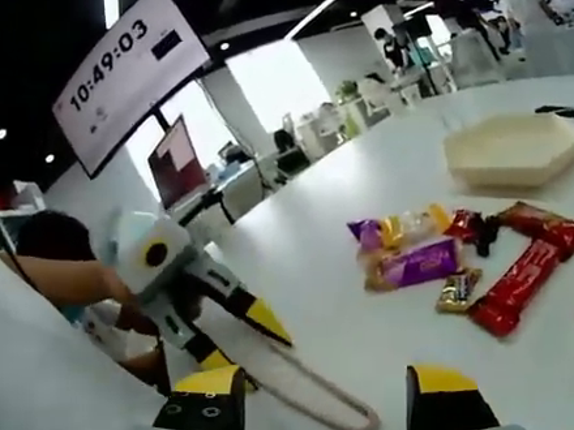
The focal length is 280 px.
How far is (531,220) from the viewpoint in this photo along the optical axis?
0.519 ft

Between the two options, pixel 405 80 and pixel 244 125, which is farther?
pixel 244 125

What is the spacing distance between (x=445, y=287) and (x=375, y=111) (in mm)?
3678

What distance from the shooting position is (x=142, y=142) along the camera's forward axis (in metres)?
3.72

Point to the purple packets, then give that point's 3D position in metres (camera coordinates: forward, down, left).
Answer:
[407,258], at (0.210, 0.036, -0.099)

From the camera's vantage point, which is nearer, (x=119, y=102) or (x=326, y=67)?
(x=119, y=102)

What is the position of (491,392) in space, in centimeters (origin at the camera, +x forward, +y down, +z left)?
(9.4, 9.5, -10.7)

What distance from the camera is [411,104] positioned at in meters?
0.93

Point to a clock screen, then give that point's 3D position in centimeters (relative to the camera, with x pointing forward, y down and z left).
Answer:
(118, 73), at (65.1, -44.1, 53.5)

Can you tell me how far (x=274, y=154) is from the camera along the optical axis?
2.41 meters

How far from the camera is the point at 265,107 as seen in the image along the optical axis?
4.73 m

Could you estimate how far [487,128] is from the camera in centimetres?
33.7

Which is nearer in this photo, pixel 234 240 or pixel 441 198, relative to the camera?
pixel 441 198

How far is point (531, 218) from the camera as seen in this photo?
0.16 meters

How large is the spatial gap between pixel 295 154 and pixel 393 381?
2366 mm

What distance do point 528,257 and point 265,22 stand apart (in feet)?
16.84

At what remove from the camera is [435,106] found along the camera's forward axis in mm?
794

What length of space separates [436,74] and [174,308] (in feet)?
13.87

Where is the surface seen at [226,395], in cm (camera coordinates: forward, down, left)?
(7.6, 5.9, 2.2)
